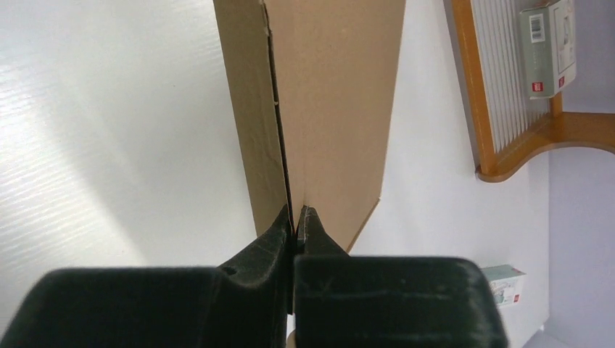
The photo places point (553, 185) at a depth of 54.5 cm.
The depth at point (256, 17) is 9.5 cm.
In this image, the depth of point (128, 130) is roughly 22.6 cm.
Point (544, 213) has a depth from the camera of 56.0 cm.
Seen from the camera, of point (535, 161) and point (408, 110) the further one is point (535, 161).
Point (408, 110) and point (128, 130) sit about 27.3 cm from each other.
